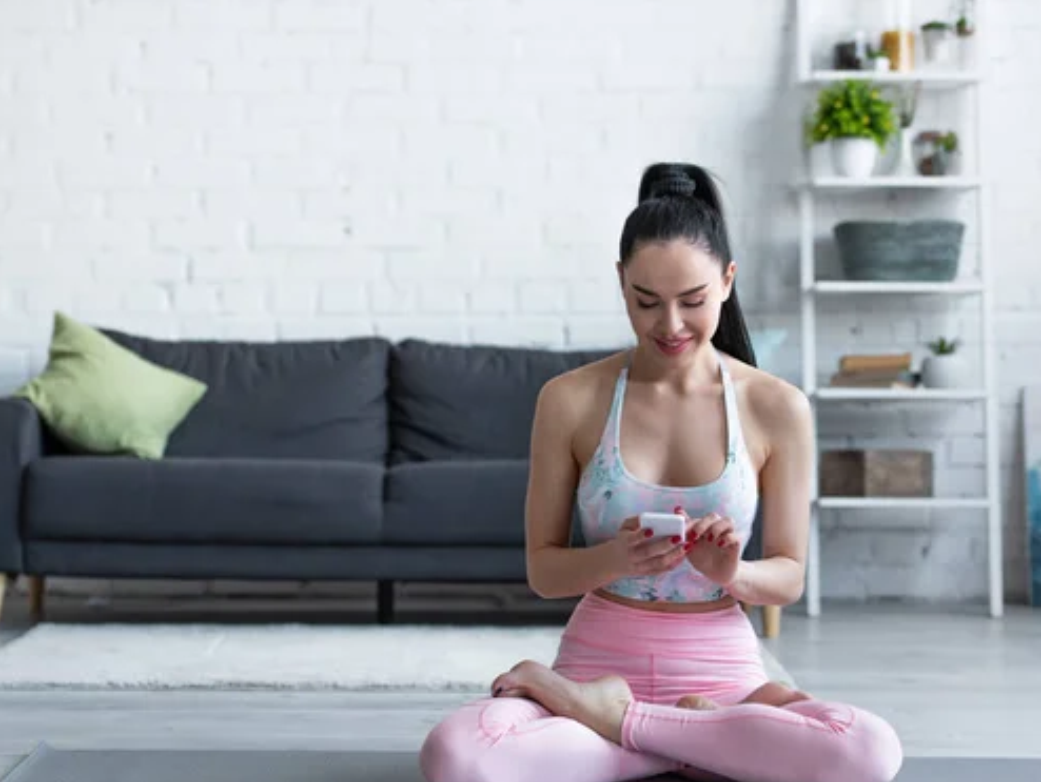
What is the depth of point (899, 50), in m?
5.35
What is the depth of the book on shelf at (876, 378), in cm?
530.1
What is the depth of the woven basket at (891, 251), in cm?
526.2
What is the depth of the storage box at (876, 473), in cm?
525.0
